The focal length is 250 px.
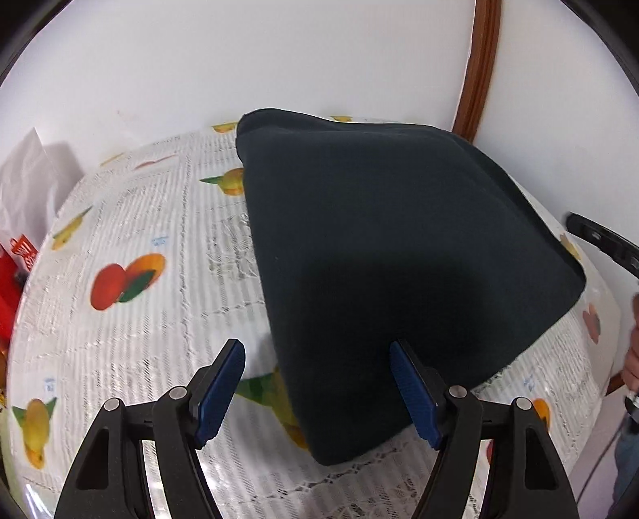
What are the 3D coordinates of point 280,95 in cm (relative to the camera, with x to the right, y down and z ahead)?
(-8.2, -35.8, 44.9)

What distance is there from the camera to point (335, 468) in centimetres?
9.9

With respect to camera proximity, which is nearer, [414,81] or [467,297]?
[467,297]

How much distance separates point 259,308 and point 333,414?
9.3cm

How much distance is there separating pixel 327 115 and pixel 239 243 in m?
0.461

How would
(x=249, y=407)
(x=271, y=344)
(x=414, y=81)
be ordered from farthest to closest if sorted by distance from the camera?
1. (x=414, y=81)
2. (x=271, y=344)
3. (x=249, y=407)

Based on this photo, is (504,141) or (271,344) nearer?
(271,344)

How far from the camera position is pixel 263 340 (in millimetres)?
153

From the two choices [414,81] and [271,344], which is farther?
[414,81]

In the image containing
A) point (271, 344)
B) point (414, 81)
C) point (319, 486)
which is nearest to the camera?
point (319, 486)

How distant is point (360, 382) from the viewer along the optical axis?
106 millimetres

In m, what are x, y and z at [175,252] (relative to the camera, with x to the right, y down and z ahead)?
(-0.132, -0.008, 0.200)

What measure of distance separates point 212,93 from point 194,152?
168 millimetres

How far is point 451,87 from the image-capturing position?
512 millimetres

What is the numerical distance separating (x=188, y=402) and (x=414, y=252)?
0.438 feet

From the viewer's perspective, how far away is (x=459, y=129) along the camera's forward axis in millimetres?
598

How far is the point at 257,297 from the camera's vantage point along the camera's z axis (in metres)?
0.175

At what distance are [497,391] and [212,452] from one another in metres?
0.196

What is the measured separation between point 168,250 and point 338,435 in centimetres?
20.7

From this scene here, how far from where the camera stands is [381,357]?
111 mm

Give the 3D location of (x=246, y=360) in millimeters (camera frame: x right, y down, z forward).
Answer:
(-46, 64, 142)

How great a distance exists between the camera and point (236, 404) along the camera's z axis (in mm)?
121

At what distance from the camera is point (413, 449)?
106mm
